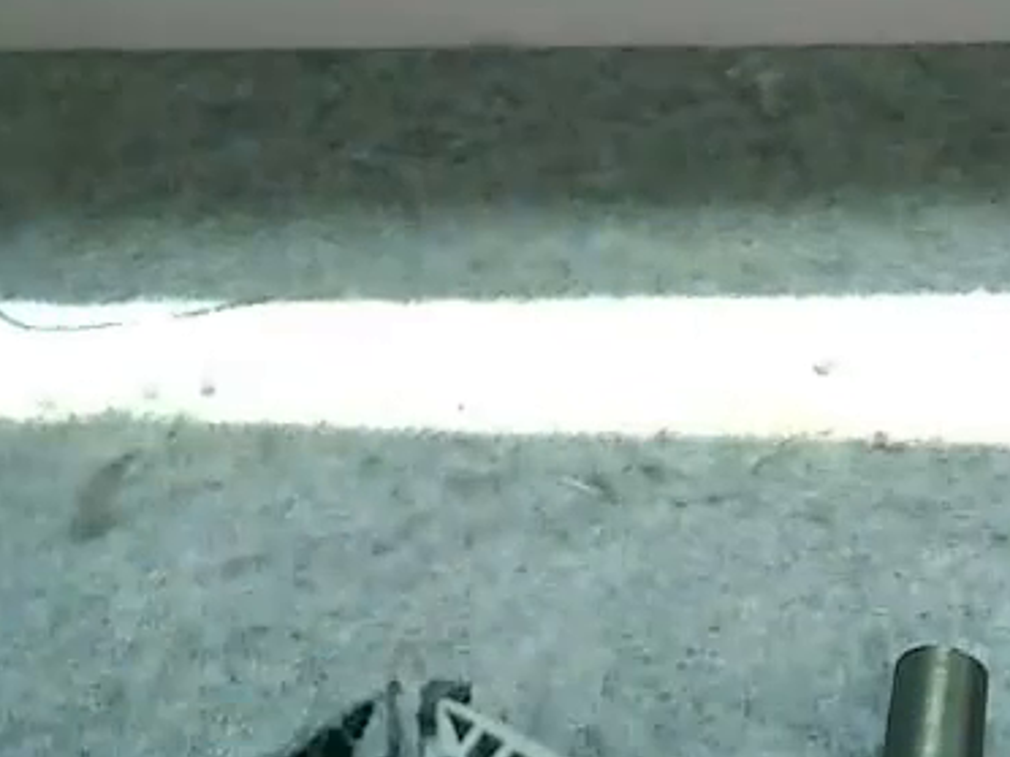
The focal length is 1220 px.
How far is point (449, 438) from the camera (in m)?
0.300
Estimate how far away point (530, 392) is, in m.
0.312
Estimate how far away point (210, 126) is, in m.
0.395
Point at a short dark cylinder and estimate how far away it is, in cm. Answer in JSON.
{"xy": [938, 720], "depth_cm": 23.0}
